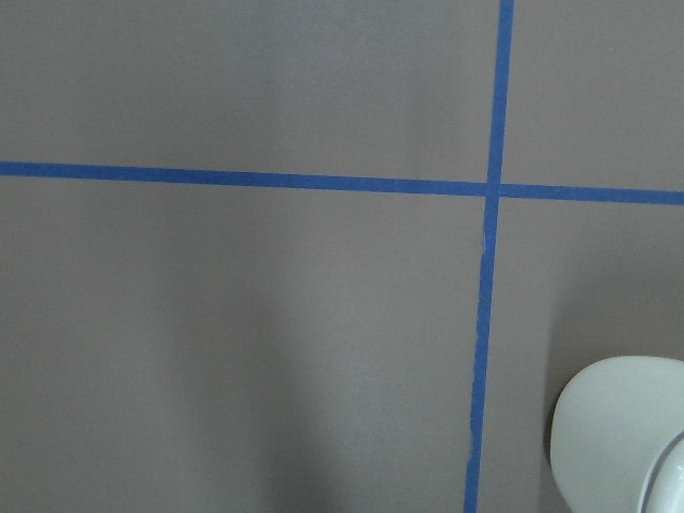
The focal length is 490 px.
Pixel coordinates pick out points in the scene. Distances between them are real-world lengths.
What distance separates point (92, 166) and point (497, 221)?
0.294 metres

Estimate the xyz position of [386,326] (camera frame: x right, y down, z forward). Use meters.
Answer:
(0.032, 0.053, 0.366)

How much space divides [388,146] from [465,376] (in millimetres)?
180

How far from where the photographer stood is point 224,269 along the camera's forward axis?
36.0 centimetres

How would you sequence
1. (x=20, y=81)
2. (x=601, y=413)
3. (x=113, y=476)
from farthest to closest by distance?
(x=113, y=476)
(x=20, y=81)
(x=601, y=413)

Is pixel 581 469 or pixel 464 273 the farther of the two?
pixel 464 273

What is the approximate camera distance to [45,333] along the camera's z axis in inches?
14.26

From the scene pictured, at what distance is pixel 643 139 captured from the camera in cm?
35.8

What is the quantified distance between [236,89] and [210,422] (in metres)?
0.245

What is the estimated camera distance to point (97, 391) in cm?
36.7

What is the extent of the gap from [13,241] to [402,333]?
11.44 inches

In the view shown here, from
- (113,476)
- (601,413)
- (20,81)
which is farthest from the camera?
(113,476)

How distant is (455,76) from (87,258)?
295mm

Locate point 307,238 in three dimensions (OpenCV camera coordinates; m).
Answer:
(-0.026, -0.012, 0.360)

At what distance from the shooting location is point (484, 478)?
378 mm

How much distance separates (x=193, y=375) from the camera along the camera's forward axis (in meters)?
0.367

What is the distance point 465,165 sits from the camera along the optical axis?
1.171 feet

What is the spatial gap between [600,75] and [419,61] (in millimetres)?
130

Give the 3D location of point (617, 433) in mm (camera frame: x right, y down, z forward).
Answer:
(159, 103, 285)

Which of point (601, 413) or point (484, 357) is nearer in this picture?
point (601, 413)

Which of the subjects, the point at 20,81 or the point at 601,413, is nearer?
the point at 601,413

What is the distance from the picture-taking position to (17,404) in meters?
0.366

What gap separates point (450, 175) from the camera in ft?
1.173
